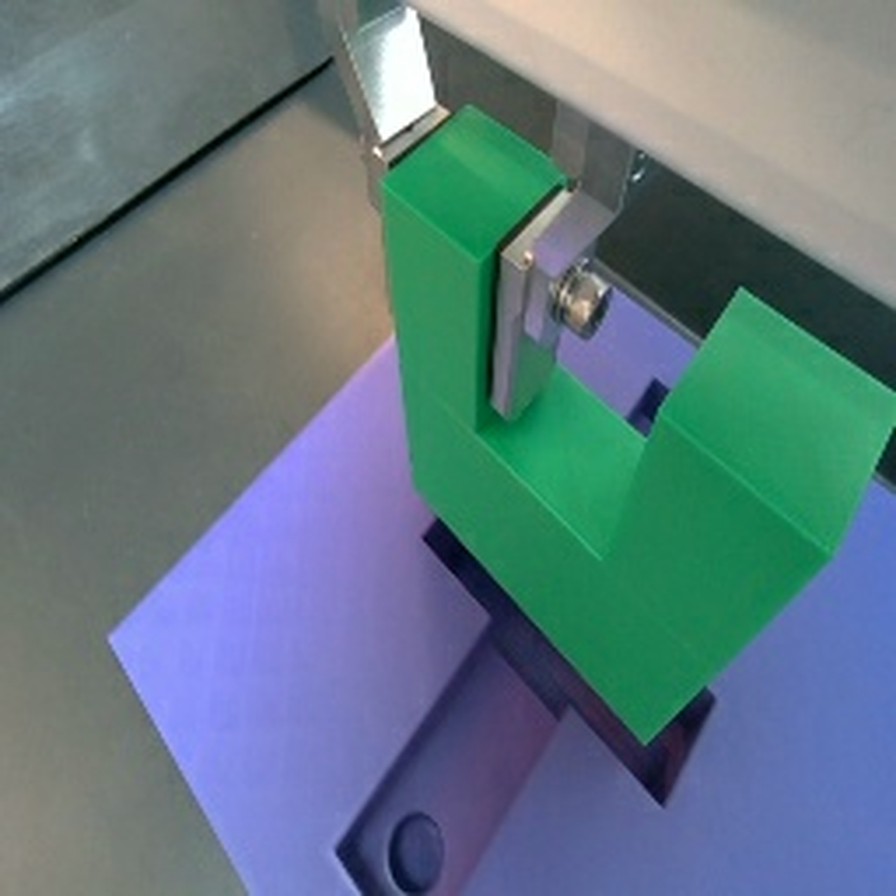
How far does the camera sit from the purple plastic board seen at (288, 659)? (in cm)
18.8
